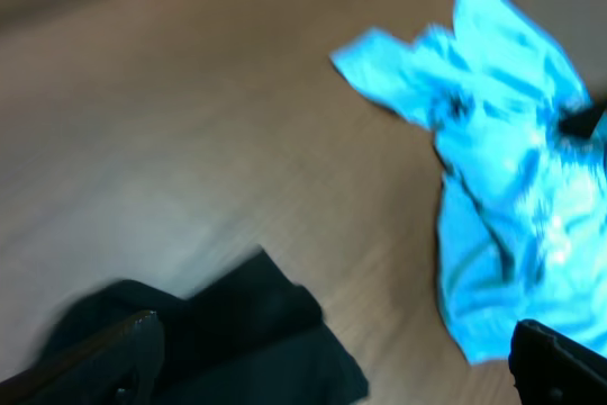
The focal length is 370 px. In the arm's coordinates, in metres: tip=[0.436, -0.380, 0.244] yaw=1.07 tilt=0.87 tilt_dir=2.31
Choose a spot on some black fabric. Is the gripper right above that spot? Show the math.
Black fabric: at (256, 353)
Where the gripper would land: (234, 335)
Error right in the picture ≈ 0.019 m
Error up in the picture ≈ -0.014 m
Picture right, in the arm's axes = (cos(yaw), sin(yaw)) = (cos(1.07), sin(1.07)) = (0.480, 0.877)
Picture up, in the arm's axes = (-sin(yaw), cos(yaw)) = (-0.877, 0.480)
Move = error right × picture right + error up × picture up = 0.019 × (0.480, 0.877) + (-0.014) × (-0.877, 0.480) = (0.021, 0.010) m
New position = tip + move = (0.436, -0.380) + (0.021, 0.010) = (0.457, -0.370) m
Distance to move = √(0.021² + 0.010²) = 0.023 m
Lined up (within 0.02 m)? 0.023 ≥ 0.02, so no
